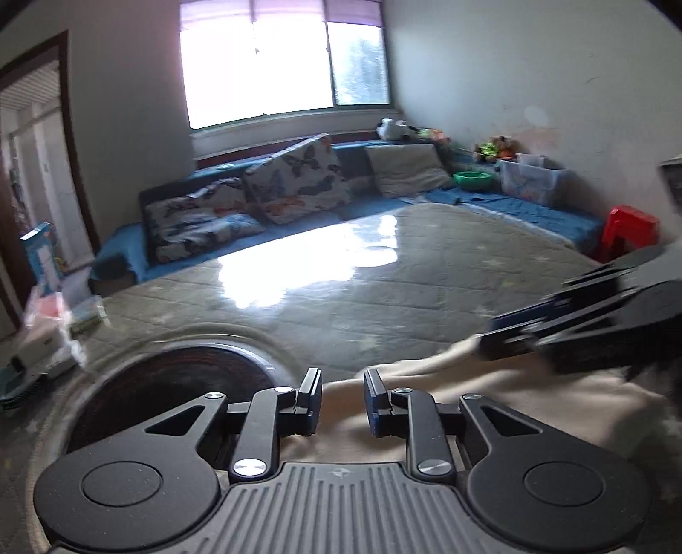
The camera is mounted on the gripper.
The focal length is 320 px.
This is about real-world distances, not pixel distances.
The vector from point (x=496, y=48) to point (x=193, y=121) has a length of 2.50 m.
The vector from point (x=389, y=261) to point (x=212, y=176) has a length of 1.71 m.
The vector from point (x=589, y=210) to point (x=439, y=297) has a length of 2.01 m.
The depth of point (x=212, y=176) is 1.72 m.
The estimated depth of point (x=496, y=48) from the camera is 1.59 m.
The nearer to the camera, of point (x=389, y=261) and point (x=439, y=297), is point (x=439, y=297).
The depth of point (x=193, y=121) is 2.18 m.
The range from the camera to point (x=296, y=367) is 0.27 m.
